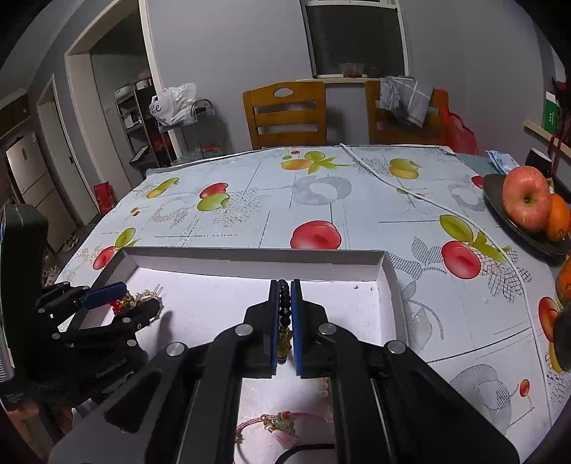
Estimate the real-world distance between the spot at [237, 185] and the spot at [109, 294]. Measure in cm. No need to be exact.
27 cm.
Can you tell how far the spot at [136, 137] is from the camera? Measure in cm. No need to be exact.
192 cm.
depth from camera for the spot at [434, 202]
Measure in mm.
251 mm.
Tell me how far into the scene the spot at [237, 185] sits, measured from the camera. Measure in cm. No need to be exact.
37 cm.
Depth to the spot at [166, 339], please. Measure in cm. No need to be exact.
16 cm.
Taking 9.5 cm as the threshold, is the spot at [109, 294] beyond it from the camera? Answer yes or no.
Yes.
